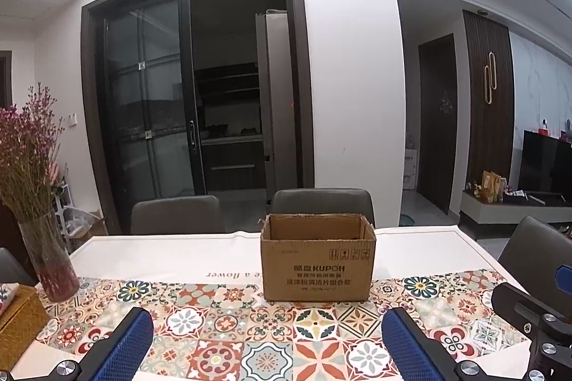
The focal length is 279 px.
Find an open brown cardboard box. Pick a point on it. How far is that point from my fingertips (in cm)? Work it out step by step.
Where the fingertips would meet: at (266, 303), depth ≈ 13.1 cm
Open brown cardboard box: at (318, 263), depth ≈ 54.5 cm
Ahead = object depth - fingertip depth = 54.5 - 13.1 = 41.4 cm
Right of the fingertips ≈ 10.2 cm
Down from the fingertips ≈ 3.0 cm
Total distance = √(ahead² + right² + down²) = √(41.4² + 10.2² + 3.0²) = 42.7 cm
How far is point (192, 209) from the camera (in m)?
0.994
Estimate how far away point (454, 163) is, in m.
2.510
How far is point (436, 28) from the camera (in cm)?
215.9
